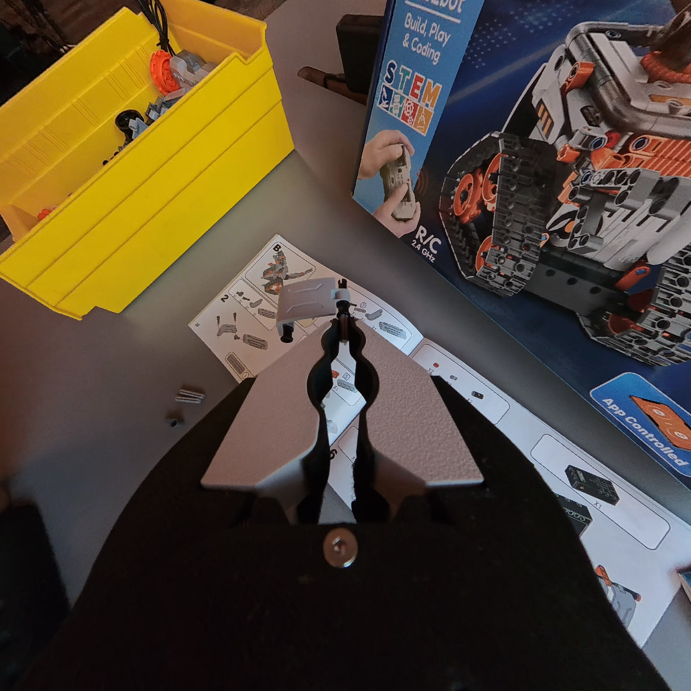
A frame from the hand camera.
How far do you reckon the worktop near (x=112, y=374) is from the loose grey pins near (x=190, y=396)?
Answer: 3.8 in.
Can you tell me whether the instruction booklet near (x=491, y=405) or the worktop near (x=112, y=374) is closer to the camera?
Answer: The instruction booklet.
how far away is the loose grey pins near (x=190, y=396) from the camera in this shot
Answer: 9.8 in.
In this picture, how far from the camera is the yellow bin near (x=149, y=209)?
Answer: 10.1 in.
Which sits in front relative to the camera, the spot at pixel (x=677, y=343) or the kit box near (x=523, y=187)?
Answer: The spot at pixel (x=677, y=343).
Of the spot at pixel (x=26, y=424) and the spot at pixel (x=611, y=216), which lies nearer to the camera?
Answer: The spot at pixel (x=611, y=216).
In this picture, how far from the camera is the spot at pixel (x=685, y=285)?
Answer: 4.5 in.
